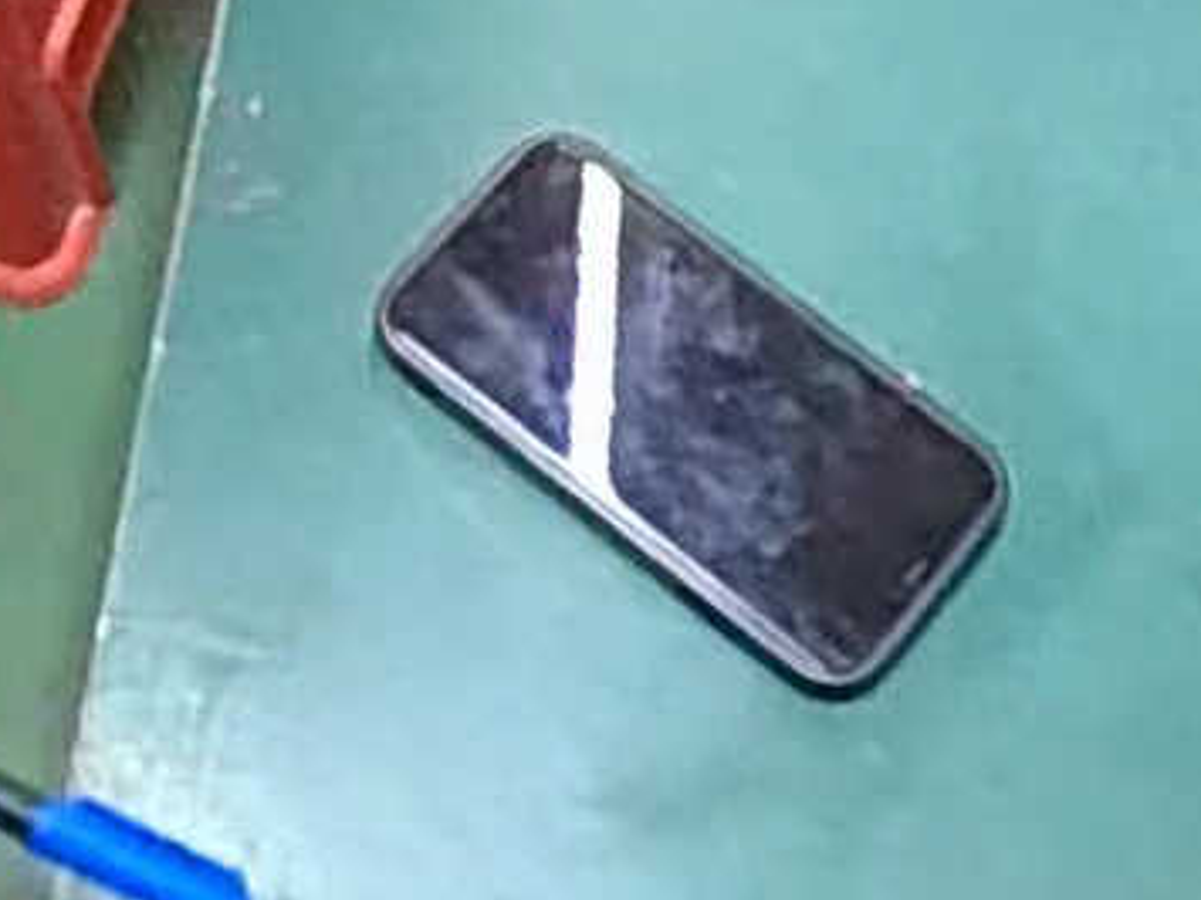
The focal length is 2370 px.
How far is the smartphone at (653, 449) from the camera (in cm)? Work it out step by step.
Edges: (447, 220), (942, 608)
Real size parallel to the image plane ~ 16.3 cm
Apparent size = sqrt((942 - 447)**2 + (608 - 220)**2) = 629 px
Distance = focal length * real size / apparent size = 2370 * 16.3 / 629 = 61.4 cm
